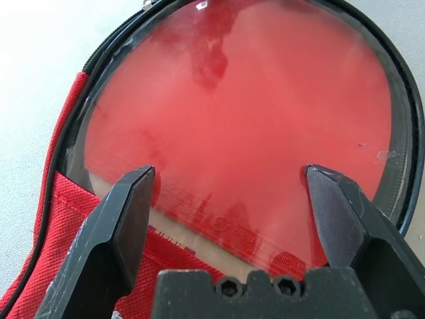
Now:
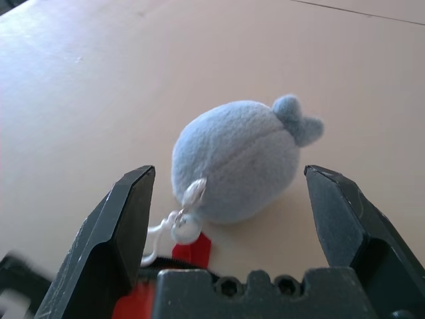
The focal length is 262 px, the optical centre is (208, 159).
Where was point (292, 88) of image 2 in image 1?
out of view
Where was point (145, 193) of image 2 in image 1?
on the gripper
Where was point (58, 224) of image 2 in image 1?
out of view
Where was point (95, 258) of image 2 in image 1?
on the gripper
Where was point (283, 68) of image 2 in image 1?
out of view
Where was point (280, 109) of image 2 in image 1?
out of view
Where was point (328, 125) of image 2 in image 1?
out of view
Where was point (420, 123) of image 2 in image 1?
out of view
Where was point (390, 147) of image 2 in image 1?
out of view
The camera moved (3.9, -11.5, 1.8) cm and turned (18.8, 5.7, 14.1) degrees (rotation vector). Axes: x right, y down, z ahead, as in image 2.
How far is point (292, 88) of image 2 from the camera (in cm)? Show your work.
Same point in image 1: out of view, so can't triangulate
Depth by eye ≈ 24.9 cm
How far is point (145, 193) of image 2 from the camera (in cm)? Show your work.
Same point in image 1: it moves with the camera, so can't triangulate
Depth by eye ≈ 10.7 cm
